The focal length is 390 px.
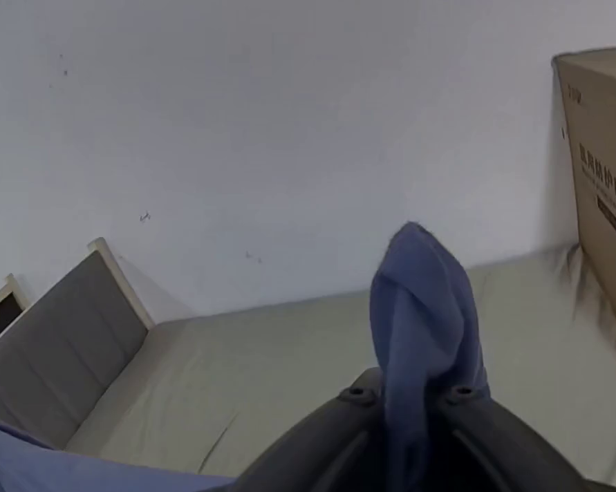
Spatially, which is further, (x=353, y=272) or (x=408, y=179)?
(x=353, y=272)

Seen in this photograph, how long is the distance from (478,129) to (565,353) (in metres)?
0.54

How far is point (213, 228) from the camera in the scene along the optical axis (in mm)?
1190

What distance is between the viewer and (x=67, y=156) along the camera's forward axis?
124.4 cm

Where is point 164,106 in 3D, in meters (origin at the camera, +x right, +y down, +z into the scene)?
(-0.422, -0.376, 1.036)

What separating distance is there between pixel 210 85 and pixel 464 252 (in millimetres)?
811

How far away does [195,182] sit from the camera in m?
1.13

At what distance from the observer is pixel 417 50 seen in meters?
0.78

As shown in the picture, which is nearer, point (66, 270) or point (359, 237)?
point (359, 237)

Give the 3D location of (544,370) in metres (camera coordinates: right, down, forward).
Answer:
(0.429, 0.248, 0.622)

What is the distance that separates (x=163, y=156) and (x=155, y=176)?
0.08 m

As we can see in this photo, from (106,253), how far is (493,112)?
135.5cm

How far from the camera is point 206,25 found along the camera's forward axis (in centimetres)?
88.9

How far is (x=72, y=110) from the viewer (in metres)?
1.15

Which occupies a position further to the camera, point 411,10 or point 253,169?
point 253,169

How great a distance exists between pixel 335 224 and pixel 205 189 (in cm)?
39.5

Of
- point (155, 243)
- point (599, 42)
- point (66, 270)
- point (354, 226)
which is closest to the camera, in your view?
point (599, 42)

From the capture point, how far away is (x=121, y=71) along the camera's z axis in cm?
102.3

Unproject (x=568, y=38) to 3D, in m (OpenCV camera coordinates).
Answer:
(0.560, -0.465, 0.650)

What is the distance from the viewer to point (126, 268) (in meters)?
1.41

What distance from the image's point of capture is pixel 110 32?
0.97 metres

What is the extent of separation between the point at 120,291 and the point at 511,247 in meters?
1.33

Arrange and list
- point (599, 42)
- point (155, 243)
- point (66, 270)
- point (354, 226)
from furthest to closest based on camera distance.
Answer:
1. point (66, 270)
2. point (155, 243)
3. point (354, 226)
4. point (599, 42)
